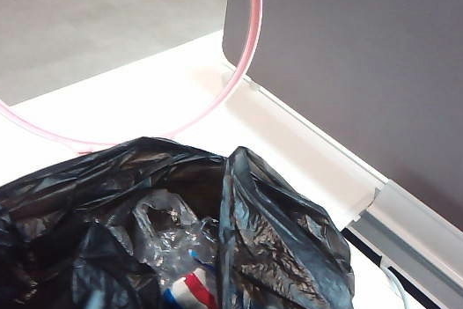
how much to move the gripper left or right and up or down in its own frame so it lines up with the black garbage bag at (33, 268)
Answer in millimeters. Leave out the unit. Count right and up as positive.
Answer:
[-102, -109]
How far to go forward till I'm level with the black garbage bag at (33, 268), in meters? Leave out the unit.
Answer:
0.097
